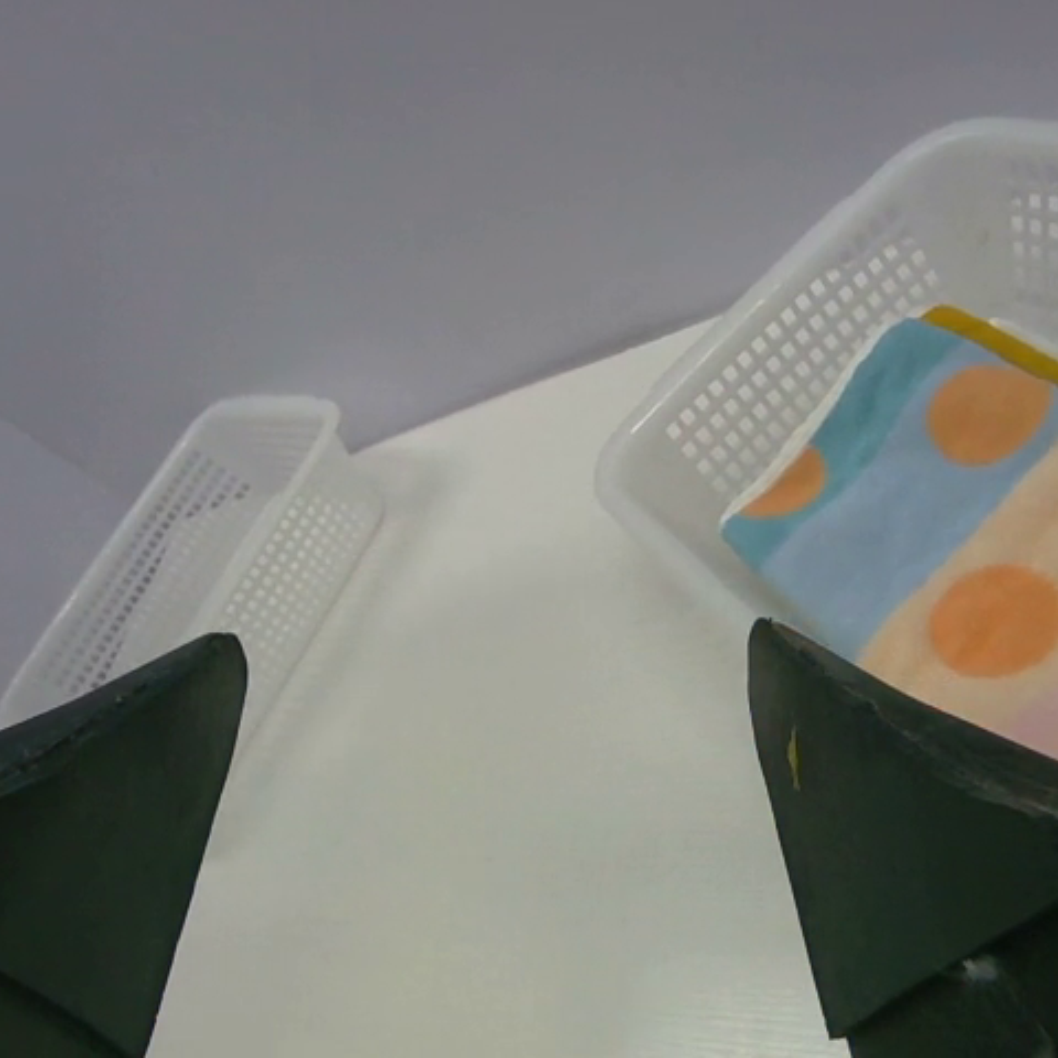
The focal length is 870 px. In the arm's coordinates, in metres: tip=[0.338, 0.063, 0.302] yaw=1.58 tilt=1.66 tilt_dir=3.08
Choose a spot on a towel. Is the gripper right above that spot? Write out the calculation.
Towel: at (992, 530)
Going straight down, the gripper lands at: (970, 1046)
Gap right in the picture ~ 0.085 m
Gap up in the picture ~ 0.141 m
Picture right, in the arm's axes = (cos(yaw), sin(yaw)) = (cos(1.58), sin(1.58)) = (-0.009, 1.000)
Picture up, in the arm's axes = (-sin(yaw), cos(yaw)) = (-1.000, -0.009)
Move = gap right * picture right + gap up * picture up = 0.085 * (-0.009, 1.000) + 0.141 * (-1.000, -0.009) = (-0.142, 0.084) m
Goal = tip + move = (0.338, 0.063) + (-0.142, 0.084) = (0.196, 0.147) m
Length of the move = sqrt((-0.142)**2 + 0.084**2) = 0.165 m
Lined up (within 0.02 m)? 0.165 >= 0.02, so no
